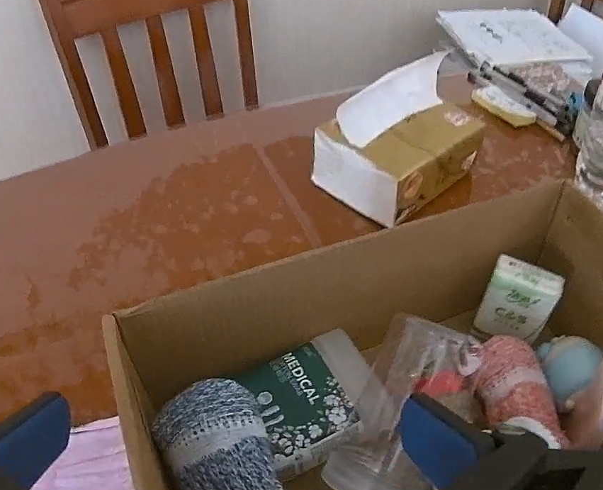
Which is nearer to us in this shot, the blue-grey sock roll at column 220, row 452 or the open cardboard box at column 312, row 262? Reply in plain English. Of the blue-grey sock roll at column 220, row 452 and the open cardboard box at column 312, row 262, the shallower in depth is the blue-grey sock roll.
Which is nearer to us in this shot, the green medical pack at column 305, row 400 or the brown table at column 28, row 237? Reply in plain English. Of the green medical pack at column 305, row 400 and the brown table at column 28, row 237, the shallower in depth is the green medical pack.
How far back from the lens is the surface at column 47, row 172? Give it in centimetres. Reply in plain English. The z-distance from the camera to the surface at column 47, row 172 is 50.7 cm.
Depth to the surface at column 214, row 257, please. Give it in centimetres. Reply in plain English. The distance between the lens and the surface at column 214, row 257 is 41.7 cm.
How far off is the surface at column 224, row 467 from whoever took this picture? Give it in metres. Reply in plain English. In camera coordinates, the surface at column 224, row 467 has a depth of 0.214 m.
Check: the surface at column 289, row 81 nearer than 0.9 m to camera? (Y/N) N.
